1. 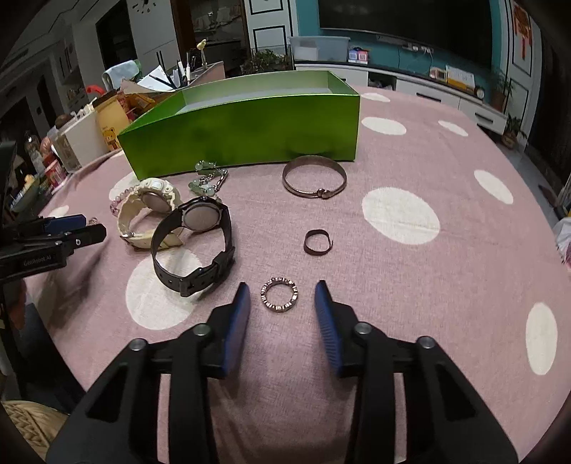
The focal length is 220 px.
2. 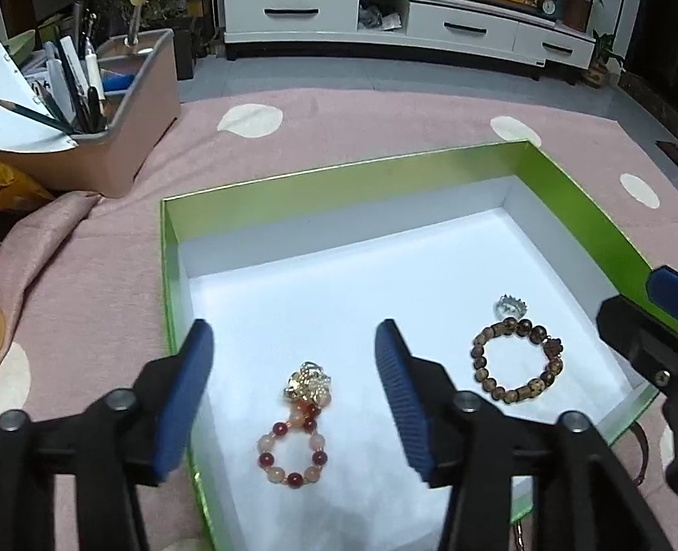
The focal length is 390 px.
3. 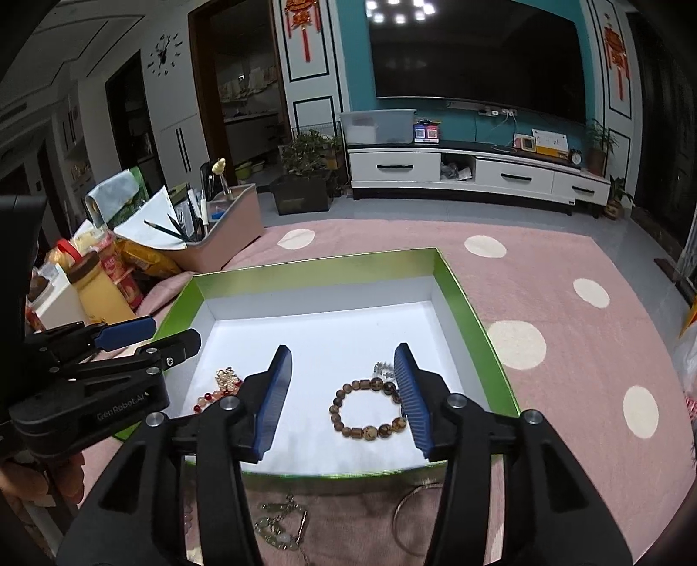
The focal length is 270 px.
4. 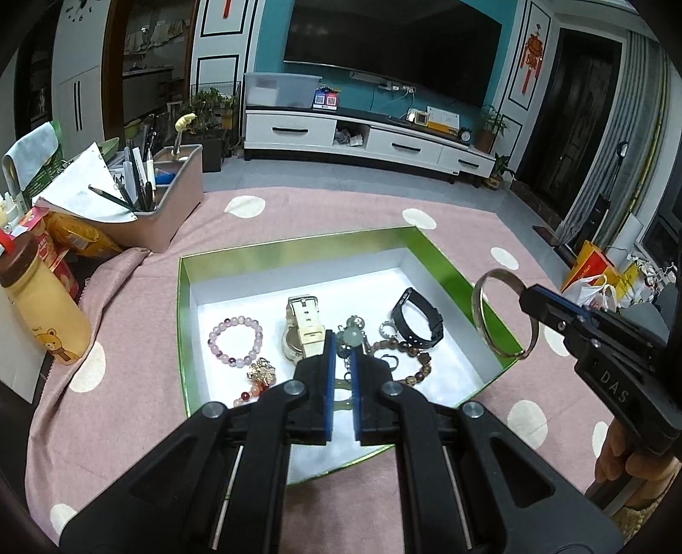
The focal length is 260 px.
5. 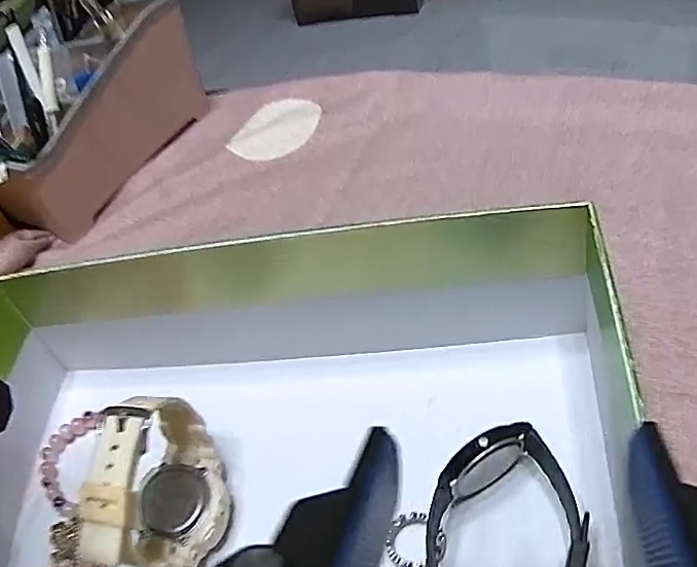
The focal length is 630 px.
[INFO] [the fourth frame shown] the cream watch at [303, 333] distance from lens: 20 cm
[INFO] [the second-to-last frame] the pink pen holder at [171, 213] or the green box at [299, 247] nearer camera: the green box
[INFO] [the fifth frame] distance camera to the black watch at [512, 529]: 21 cm
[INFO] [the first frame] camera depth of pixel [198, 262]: 15 cm
